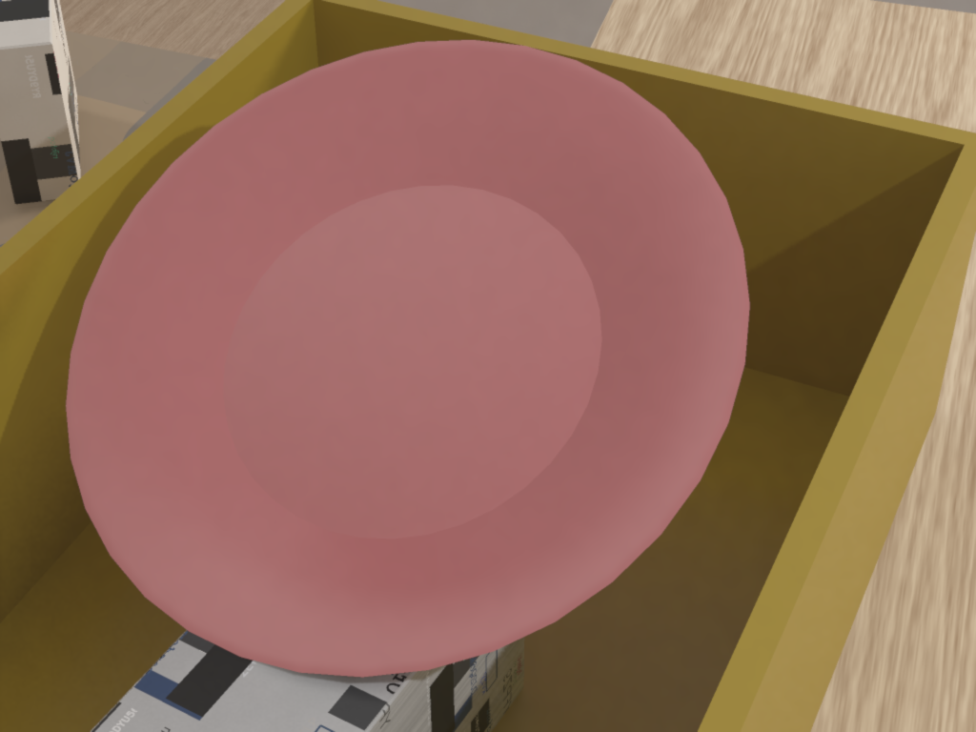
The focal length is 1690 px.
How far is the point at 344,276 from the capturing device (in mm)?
513

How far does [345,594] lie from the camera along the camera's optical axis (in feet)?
1.503

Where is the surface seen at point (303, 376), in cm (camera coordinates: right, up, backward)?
(-5.5, -0.3, -50.1)

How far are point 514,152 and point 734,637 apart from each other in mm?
171

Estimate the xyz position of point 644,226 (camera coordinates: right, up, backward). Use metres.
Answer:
(0.045, 0.040, -0.485)

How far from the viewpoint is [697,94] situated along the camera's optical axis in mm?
584

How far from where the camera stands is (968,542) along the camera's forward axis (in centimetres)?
58.0

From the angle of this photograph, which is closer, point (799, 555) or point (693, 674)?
point (799, 555)

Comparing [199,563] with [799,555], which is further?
[199,563]

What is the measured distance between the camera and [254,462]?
19.36 inches

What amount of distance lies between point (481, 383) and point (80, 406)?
11.9 cm

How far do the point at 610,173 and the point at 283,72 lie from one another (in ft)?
0.586

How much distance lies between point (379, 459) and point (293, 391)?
0.122 feet

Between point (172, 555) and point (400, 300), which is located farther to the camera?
point (400, 300)

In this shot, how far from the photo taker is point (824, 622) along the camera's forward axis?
0.472 m

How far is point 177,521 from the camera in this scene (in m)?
0.479

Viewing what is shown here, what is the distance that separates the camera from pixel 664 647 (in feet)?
1.777

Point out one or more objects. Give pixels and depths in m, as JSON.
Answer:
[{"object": "plate", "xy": [407, 357], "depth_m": 0.495}]
